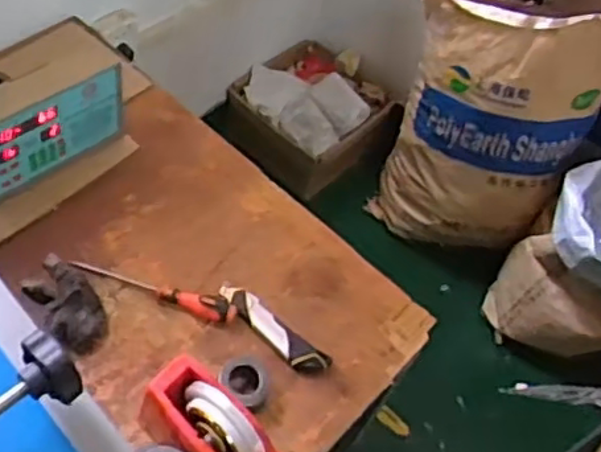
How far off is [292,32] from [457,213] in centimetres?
60.3

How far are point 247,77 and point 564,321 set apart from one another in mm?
898

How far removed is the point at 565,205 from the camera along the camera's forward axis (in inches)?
60.64

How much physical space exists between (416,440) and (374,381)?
0.702m

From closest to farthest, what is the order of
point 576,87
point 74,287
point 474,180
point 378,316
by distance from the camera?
point 74,287, point 378,316, point 576,87, point 474,180

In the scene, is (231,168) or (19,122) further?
(231,168)

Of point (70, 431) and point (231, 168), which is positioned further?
point (231, 168)

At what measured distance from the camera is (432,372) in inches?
68.31

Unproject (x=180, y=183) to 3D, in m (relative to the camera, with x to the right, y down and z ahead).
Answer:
(-0.174, -0.062, 1.065)

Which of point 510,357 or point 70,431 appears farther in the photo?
point 510,357

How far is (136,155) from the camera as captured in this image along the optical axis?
42.09 inches

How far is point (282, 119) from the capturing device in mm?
1820

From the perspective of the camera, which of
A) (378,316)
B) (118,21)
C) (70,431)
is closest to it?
(70,431)

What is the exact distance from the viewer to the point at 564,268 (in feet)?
5.317

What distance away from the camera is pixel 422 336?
99.8 centimetres

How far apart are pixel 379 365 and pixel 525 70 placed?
764 mm

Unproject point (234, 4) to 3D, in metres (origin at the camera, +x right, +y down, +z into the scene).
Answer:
(-0.147, -0.498, 1.631)

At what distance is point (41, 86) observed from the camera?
92.1 centimetres

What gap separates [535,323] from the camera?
1.687 metres

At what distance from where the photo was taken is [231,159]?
3.633 feet

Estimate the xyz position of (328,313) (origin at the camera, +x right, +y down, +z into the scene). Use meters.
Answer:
(0.033, 0.111, 0.991)

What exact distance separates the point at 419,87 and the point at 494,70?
0.649 feet

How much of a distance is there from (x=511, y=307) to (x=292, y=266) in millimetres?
843
